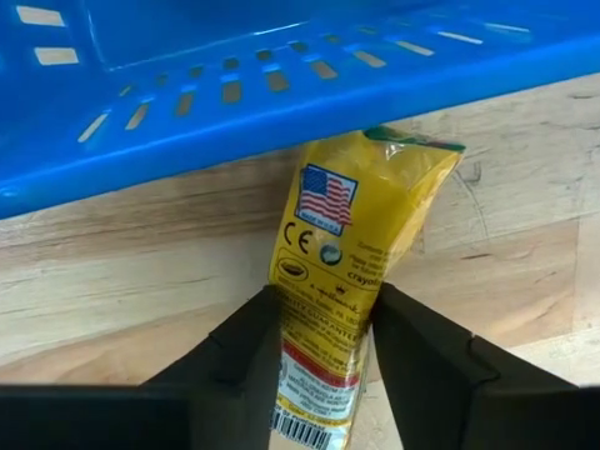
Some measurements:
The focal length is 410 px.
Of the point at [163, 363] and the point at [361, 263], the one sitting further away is the point at [163, 363].
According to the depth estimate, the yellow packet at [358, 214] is 0.091 metres from the camera.
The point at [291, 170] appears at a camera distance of 0.106 metres.
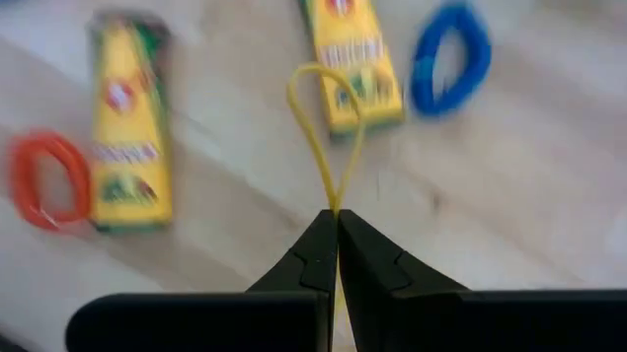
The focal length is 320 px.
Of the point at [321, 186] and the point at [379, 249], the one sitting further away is the point at [321, 186].
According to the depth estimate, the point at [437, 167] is 0.169 metres from the camera.
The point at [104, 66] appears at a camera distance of 0.158 metres.
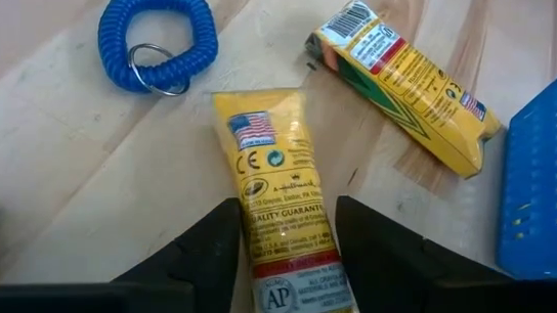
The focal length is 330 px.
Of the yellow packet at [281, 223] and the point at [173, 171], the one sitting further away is the point at [173, 171].
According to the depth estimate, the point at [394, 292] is 0.069 metres from the camera.
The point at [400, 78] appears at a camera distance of 0.148 metres.
